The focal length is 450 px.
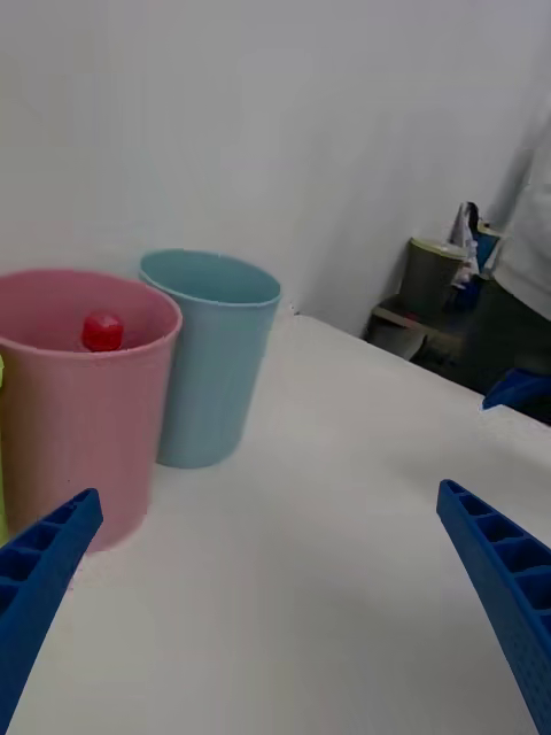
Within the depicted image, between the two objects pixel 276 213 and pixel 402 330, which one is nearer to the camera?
pixel 276 213

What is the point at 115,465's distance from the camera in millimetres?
380

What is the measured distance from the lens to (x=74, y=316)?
0.442m

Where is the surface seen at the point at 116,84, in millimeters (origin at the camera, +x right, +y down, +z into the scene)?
(-158, -287, 449)

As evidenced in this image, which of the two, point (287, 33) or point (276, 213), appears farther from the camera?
point (276, 213)

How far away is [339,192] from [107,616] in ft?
2.874

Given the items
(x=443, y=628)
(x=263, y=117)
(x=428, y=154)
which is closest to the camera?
(x=443, y=628)

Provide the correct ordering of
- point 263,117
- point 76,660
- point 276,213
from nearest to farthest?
point 76,660
point 263,117
point 276,213

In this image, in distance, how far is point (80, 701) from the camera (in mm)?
324

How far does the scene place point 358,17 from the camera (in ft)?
2.445

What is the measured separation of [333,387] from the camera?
2.616ft

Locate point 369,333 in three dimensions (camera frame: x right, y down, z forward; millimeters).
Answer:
(351, -134, 1669)

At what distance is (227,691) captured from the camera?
34.9 centimetres

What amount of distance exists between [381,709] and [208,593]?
0.562ft

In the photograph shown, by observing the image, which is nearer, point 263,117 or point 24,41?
point 24,41

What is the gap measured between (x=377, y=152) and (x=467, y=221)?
1.433m

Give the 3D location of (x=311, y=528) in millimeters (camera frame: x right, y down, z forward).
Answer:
(43, 181, 512)

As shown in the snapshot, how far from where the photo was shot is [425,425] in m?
0.756

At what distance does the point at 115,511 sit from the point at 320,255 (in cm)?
77.7

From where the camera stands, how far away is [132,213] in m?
0.537

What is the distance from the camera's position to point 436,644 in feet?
1.359

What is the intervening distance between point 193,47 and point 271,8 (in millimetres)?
152

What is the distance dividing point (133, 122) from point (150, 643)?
50.9 cm
